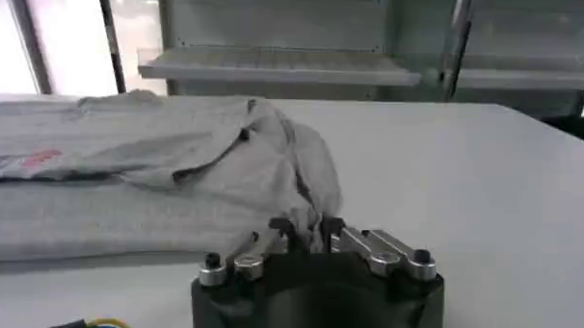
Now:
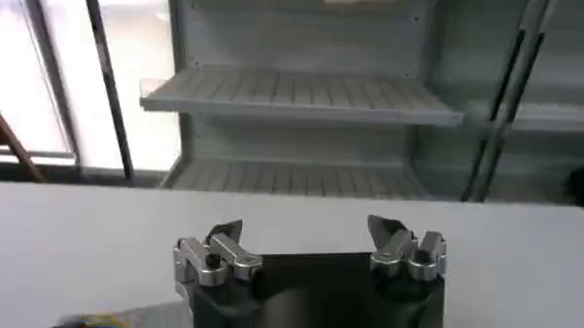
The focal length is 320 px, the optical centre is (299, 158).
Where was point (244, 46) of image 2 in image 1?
[227, 26]
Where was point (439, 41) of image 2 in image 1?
[398, 19]
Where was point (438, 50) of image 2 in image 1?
[397, 27]
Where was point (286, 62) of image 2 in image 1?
[265, 40]
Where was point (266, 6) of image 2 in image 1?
out of view
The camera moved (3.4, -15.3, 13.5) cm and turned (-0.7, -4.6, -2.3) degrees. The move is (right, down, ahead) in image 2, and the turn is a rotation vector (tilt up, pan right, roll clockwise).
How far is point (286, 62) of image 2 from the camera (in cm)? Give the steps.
Match in image 1: (265, 40)
Lens distortion: small
Corrected for the turn = (265, 40) rotated by (0.7, 4.6, 2.3) degrees = (296, 35)
Disparity in y = 35 - 62 = -27 px
Pixels from centre = 35 - 158 = -123 px
Depth = (focal length * move down - pixels from centre * move ahead) / disparity = (320 * (-15.3) - (-123) * 13.5) / (-27) = (-4896 - (-1660.5)) / (-27) = -3235.5 / (-27) = 119.8 cm
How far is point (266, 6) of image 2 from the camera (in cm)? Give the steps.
Match in image 1: out of view, so can't triangulate
Estimated depth: about 111.2 cm
